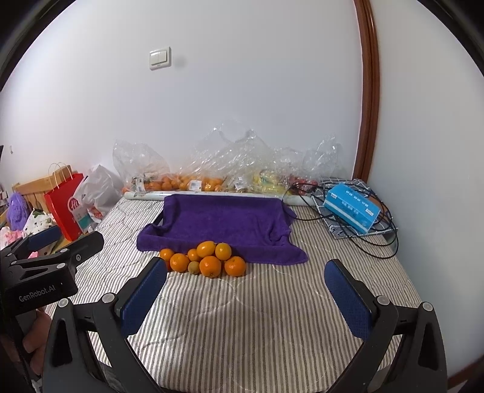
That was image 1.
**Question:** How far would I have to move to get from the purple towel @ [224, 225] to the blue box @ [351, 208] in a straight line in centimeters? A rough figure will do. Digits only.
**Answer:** 34

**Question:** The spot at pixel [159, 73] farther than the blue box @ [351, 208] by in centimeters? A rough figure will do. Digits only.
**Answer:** 7

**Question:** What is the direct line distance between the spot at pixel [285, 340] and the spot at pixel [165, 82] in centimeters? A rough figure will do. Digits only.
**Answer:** 82

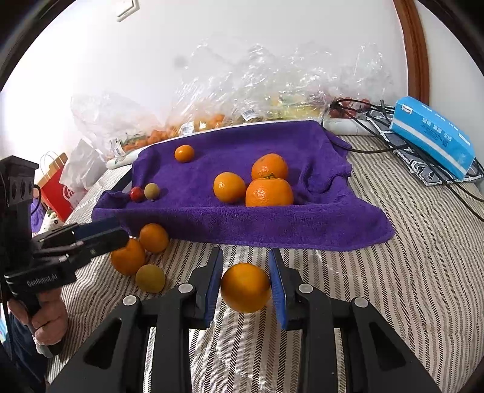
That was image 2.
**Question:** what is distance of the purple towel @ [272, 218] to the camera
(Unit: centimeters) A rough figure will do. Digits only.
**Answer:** 14

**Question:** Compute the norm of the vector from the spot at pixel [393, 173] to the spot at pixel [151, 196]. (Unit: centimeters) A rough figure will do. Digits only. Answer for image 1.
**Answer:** 85

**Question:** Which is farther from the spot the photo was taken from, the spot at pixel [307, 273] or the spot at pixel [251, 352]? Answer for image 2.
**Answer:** spot at pixel [307, 273]

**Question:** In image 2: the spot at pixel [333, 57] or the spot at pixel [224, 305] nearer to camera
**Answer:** spot at pixel [224, 305]

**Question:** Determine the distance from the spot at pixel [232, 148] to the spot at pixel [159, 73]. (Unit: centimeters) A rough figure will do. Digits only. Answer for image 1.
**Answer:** 42

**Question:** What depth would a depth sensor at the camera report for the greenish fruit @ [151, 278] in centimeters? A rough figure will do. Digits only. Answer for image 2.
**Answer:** 14

